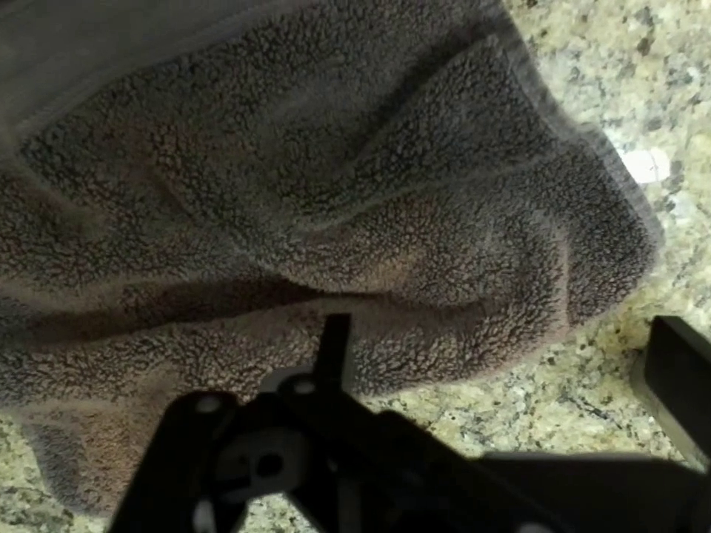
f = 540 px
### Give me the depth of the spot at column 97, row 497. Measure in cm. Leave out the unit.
29.3

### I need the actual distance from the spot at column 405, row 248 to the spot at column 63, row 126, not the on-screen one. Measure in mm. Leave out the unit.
145

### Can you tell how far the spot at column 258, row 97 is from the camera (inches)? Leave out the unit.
8.8

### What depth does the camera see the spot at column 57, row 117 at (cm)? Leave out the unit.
21.8

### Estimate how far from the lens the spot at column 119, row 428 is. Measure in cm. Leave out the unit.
26.8

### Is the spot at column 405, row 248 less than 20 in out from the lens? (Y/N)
Y.

